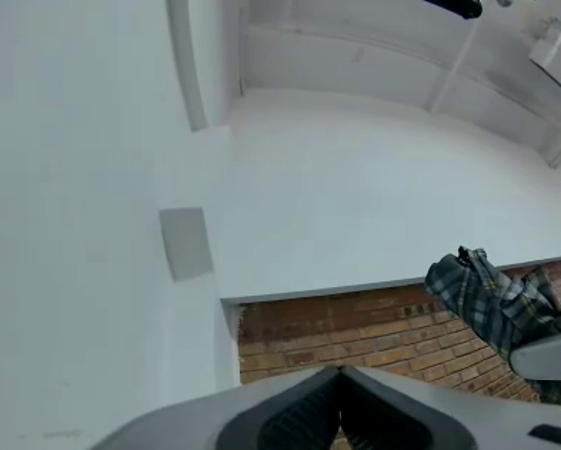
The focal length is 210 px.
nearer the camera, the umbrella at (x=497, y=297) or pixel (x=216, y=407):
pixel (x=216, y=407)
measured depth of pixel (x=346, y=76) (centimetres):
167.6
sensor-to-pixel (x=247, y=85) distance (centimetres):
177.3
